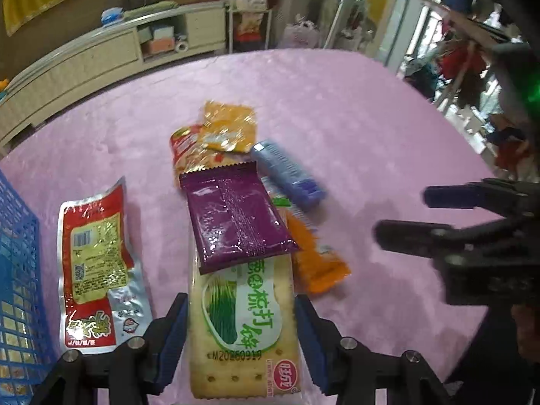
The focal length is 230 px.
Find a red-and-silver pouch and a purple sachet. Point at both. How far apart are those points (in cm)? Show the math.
Red-and-silver pouch: at (97, 264), depth ≈ 16.0 cm
Purple sachet: at (235, 220), depth ≈ 12.3 cm
Gap across the image ≈ 11.6 cm
Depth gap = 16.0 − 12.3 = 3.7 cm
Distance = √(gap across the image² + depth gap²) = √(11.6² + 3.7²) = 12.2 cm
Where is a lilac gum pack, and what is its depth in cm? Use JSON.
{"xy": [289, 171], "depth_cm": 19.2}
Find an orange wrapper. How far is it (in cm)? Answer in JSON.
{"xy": [316, 264], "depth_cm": 15.9}
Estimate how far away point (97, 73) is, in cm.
93.6
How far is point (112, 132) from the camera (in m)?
0.242
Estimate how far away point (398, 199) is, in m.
0.208
